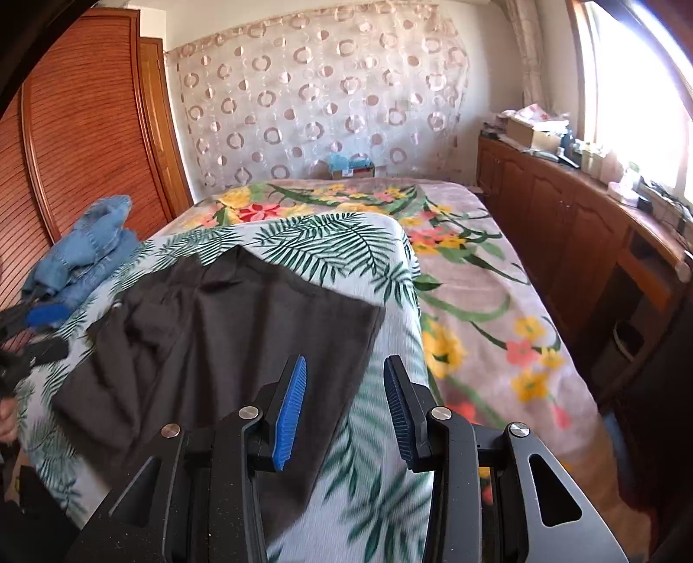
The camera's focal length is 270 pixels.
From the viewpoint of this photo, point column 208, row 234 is 44cm away.
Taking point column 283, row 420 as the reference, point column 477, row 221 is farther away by 79cm.
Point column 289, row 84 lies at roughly 143cm from the camera.
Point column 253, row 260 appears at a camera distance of 34cm.
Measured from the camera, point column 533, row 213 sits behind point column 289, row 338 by 89cm.
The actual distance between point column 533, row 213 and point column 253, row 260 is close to 141cm.
